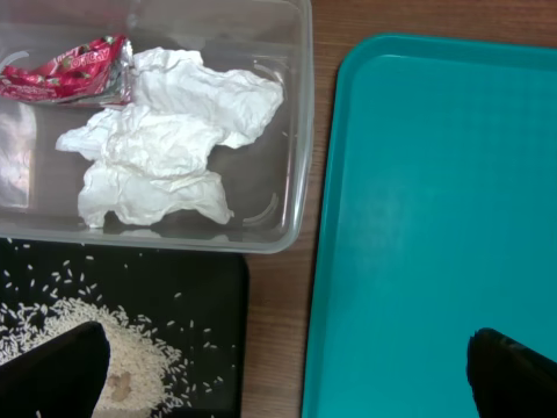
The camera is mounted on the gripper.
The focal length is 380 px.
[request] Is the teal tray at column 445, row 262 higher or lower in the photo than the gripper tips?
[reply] Higher.
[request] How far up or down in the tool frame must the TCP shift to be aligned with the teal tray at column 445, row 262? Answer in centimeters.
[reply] down by 12
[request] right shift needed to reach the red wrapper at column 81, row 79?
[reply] No.
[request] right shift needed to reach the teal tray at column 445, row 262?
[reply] Yes.
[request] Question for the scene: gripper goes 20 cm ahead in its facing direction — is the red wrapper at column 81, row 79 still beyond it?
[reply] Yes.
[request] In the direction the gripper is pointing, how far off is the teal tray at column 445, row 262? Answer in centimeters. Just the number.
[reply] 22
